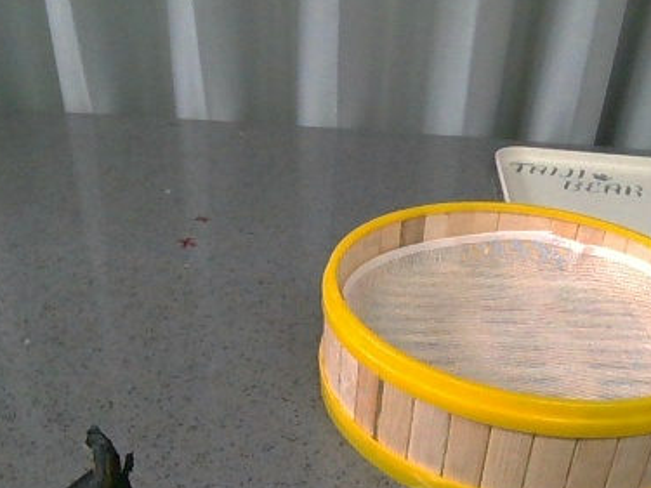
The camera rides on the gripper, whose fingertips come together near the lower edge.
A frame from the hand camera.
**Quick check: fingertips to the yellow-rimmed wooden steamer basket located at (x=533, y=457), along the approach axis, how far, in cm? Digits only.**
14.4

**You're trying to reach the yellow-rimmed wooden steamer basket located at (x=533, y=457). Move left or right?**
right

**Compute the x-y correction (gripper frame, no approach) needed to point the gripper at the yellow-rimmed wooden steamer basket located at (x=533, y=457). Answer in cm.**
right: 6.7, then down: 11.4

